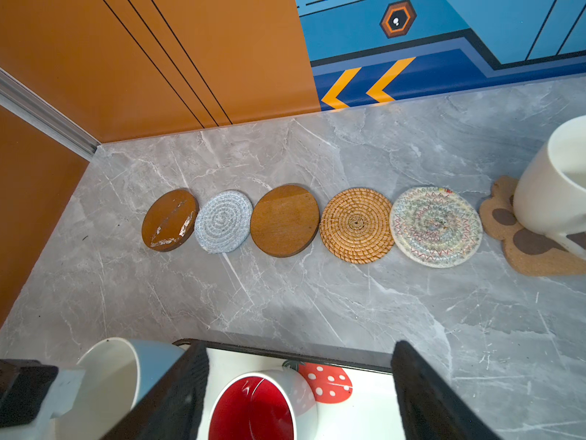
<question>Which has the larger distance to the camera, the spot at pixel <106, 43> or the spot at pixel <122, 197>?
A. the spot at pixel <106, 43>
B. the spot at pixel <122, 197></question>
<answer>B</answer>
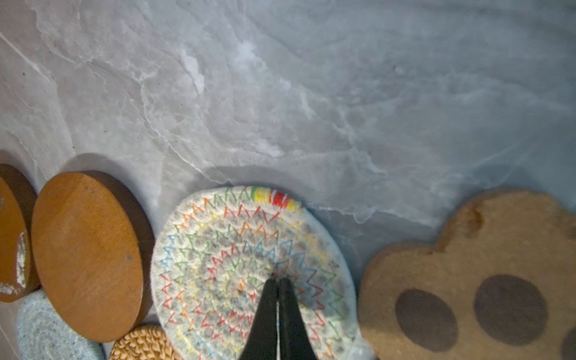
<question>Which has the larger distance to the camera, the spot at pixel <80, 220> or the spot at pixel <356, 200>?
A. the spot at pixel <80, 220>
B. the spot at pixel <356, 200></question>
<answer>A</answer>
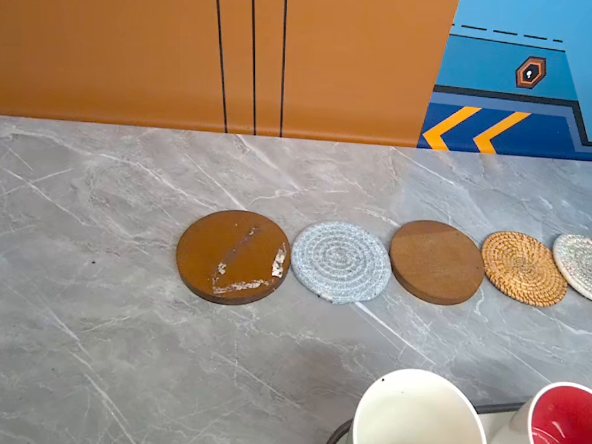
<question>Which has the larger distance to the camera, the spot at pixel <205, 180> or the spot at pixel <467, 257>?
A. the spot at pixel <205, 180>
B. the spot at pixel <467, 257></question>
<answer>A</answer>
